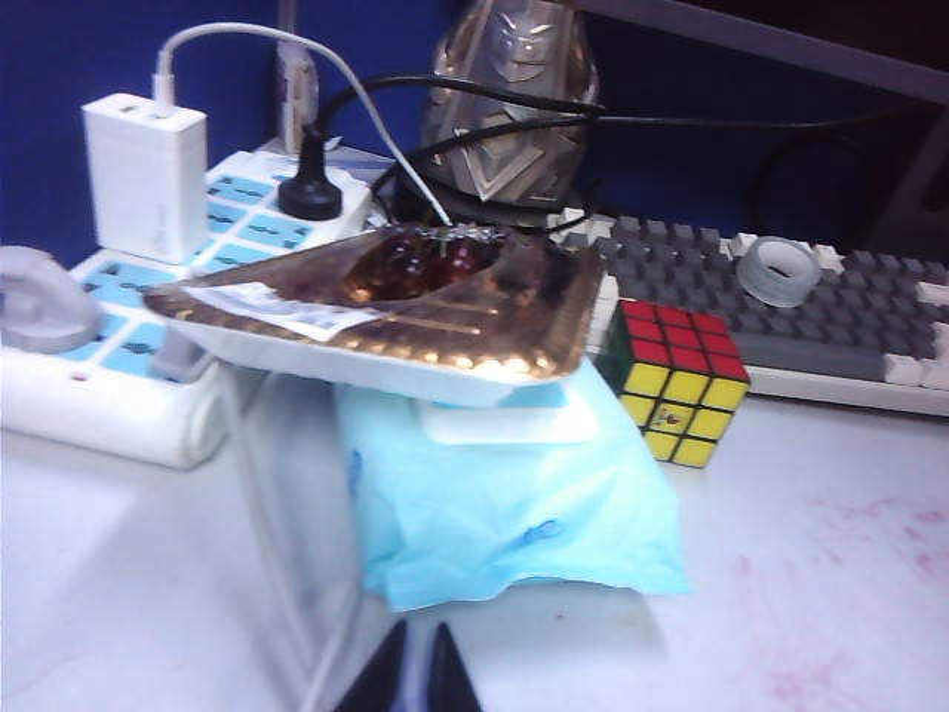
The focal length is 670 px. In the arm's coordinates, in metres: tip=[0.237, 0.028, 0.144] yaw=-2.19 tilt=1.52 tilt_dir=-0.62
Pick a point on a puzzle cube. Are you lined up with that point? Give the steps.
Puzzle cube: pixel (670, 362)
Spot straight below the gripper: below the picture
Error right in the picture ≈ 0.105 m
Error up in the picture ≈ 0.205 m
Picture right, in the arm's axes = (cos(yaw), sin(yaw)) = (cos(-2.19), sin(-2.19)) = (-0.580, -0.814)
Picture up, in the arm's axes = (-sin(yaw), cos(yaw)) = (0.814, -0.580)
Move = error right × picture right + error up × picture up = 0.105 × (-0.580, -0.814) + 0.205 × (0.814, -0.580) = (0.106, -0.204) m
New position = tip + move = (0.237, 0.028) + (0.106, -0.204) = (0.343, -0.176) m
Length of the move = √(0.106² + (-0.204)²) = 0.230 m
Lined up (within 0.02 m)? 0.230 ≥ 0.02, so no
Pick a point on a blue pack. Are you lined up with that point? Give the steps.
Blue pack: pixel (463, 519)
Spot straight below the gripper: below the picture
Error right in the picture ≈ 0.014 m
Error up in the picture ≈ 0.101 m
Picture right, in the arm's axes = (cos(yaw), sin(yaw)) = (cos(-2.19), sin(-2.19)) = (-0.580, -0.814)
Picture up, in the arm's axes = (-sin(yaw), cos(yaw)) = (0.814, -0.580)
Move = error right × picture right + error up × picture up = 0.014 × (-0.580, -0.814) + 0.101 × (0.814, -0.580) = (0.074, -0.070) m
New position = tip + move = (0.237, 0.028) + (0.074, -0.070) = (0.311, -0.042) m
Length of the move = √(0.074² + (-0.070)²) = 0.102 m
Lined up (within 0.02 m)? 0.102 ≥ 0.02, so no
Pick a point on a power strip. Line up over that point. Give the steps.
Power strip: pixel (97, 396)
Spot straight below the gripper: below the picture
Error right in the picture ≈ -0.130 m
Error up in the picture ≈ 0.152 m
Picture right, in the arm's axes = (cos(yaw), sin(yaw)) = (cos(-2.19), sin(-2.19)) = (-0.580, -0.814)
Picture up, in the arm's axes = (-sin(yaw), cos(yaw)) = (0.814, -0.580)
Move = error right × picture right + error up × picture up = -0.130 × (-0.580, -0.814) + 0.152 × (0.814, -0.580) = (0.199, 0.018) m
New position = tip + move = (0.237, 0.028) + (0.199, 0.018) = (0.436, 0.046) m
Length of the move = √(0.199² + 0.018²) = 0.200 m
Lined up before moving (within 0.02 m)? 0.200 ≥ 0.02, so no
